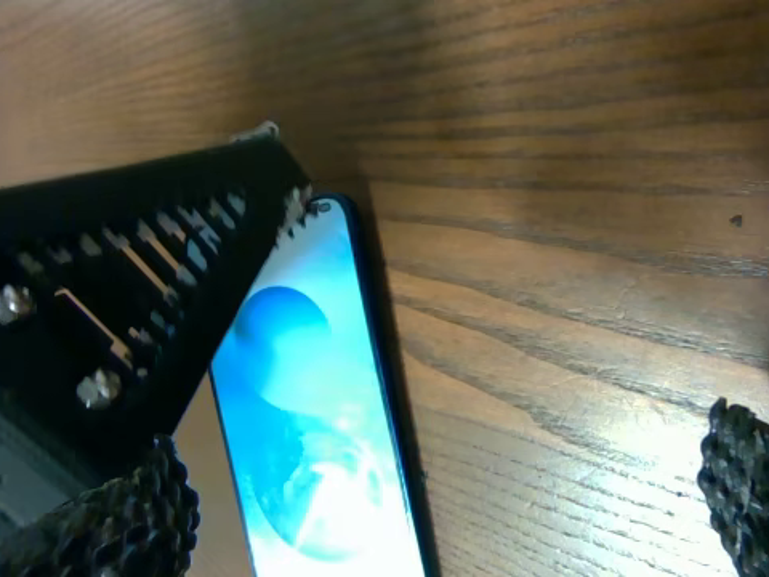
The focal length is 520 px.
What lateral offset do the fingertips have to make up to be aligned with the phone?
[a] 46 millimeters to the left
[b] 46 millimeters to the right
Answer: [a]
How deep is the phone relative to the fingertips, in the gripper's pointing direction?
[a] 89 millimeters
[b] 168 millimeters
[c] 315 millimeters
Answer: [a]
